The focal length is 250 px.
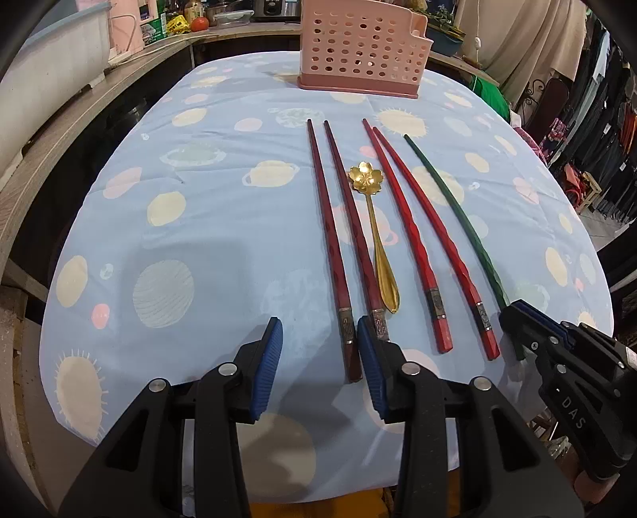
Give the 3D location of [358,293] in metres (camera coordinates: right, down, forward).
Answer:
(0.023, 0.021, 0.140)

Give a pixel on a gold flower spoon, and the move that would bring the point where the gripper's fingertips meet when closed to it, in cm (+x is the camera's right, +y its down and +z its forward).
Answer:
(376,235), offset (3.9, -5.0, 3.1)

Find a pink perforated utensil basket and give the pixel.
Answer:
(362, 48)

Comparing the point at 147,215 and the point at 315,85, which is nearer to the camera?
the point at 147,215

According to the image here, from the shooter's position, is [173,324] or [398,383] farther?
[173,324]

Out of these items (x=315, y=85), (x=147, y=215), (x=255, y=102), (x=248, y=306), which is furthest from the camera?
(x=315, y=85)

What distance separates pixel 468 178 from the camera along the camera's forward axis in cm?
20.8

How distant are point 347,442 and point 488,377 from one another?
9.7cm

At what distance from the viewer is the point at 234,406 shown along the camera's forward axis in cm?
6.4

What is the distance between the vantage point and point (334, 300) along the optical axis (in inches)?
5.39

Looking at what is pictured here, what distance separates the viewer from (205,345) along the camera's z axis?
0.386ft

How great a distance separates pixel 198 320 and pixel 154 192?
0.124 metres

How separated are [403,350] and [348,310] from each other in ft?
0.129

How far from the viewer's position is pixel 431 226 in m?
0.170

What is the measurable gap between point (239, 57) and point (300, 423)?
0.621 m

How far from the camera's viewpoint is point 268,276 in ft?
0.462

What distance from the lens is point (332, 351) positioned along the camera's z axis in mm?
123

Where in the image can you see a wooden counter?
(80,116)

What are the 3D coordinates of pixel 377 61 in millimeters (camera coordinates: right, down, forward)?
(79, -265, 245)

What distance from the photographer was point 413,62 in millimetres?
246
